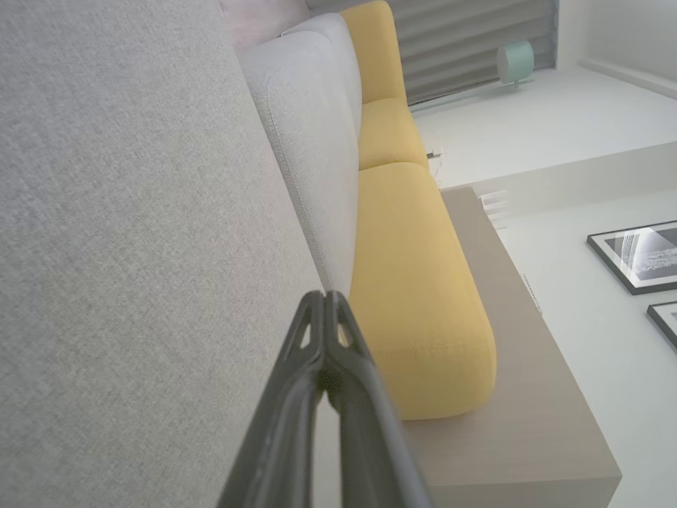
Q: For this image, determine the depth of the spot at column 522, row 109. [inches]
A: The depth is 107 in.
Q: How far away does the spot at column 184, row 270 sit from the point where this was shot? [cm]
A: Looks like 21 cm.
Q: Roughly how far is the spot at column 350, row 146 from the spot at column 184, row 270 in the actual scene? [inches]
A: Around 42 in.
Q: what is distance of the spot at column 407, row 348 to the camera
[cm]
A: Close to 82 cm.
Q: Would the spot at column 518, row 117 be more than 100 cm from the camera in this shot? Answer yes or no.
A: Yes.
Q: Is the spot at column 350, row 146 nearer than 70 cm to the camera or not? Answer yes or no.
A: No.
